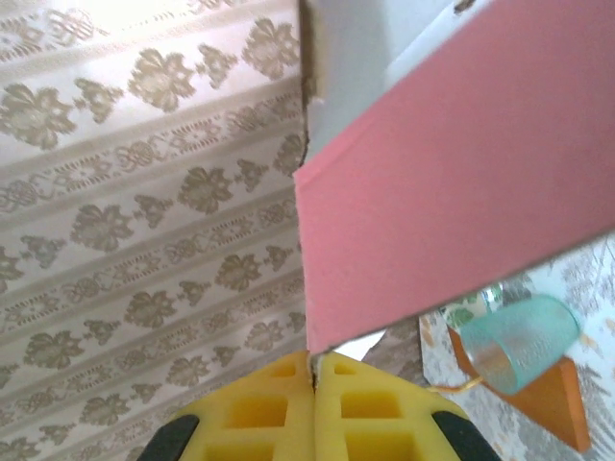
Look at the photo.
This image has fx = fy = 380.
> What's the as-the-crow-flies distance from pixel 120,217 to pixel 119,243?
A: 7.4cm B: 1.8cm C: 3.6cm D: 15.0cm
C
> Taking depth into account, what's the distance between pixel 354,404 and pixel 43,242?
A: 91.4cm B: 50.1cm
B
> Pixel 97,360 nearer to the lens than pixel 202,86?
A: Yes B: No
B
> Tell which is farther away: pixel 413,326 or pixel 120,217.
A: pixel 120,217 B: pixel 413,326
B
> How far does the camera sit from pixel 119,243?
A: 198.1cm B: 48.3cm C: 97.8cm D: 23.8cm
B
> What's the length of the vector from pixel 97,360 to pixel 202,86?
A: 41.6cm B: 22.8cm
A
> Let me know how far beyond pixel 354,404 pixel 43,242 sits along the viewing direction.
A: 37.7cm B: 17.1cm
A
